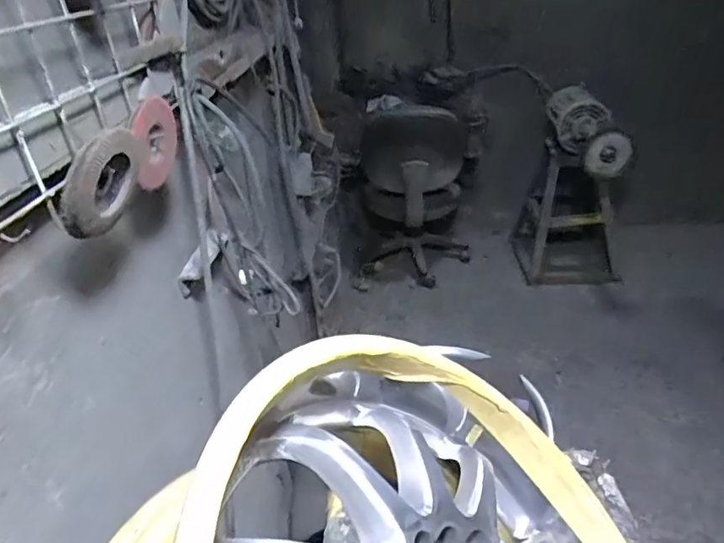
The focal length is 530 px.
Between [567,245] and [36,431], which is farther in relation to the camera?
[567,245]

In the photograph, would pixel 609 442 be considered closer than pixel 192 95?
No

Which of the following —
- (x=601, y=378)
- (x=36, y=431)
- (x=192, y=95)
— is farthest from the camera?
(x=601, y=378)

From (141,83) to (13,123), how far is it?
0.192 m

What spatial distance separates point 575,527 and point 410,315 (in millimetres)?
1410

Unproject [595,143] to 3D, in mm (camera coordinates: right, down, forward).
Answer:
(673, -368, 1470)

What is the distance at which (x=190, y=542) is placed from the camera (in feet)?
0.955

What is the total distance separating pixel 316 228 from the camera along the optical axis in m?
1.485

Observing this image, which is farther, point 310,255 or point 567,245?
point 567,245

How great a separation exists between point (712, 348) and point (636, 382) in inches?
10.42

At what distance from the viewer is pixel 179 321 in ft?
2.355

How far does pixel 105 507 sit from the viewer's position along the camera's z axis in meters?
0.556

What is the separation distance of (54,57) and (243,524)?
75.8cm

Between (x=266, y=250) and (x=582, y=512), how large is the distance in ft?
2.725

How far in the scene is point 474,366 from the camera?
1.233 m

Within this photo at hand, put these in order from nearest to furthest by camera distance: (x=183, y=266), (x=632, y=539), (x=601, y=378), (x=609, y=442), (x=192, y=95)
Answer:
(x=632, y=539) < (x=192, y=95) < (x=183, y=266) < (x=609, y=442) < (x=601, y=378)

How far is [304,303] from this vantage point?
148.6 cm

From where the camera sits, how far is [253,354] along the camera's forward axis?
0.894m

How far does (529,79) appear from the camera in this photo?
183.3 centimetres

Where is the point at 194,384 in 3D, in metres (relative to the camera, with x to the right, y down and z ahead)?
(-0.226, 0.154, 0.739)

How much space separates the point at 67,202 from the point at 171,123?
0.177 meters

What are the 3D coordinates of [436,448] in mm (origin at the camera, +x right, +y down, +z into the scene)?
(83, 196, 578)

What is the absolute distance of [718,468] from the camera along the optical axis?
1.299m
